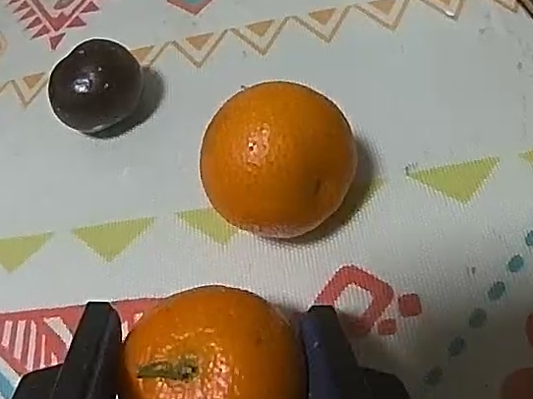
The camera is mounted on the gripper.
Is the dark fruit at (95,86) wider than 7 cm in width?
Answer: no
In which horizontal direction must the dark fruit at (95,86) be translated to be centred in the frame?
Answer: right
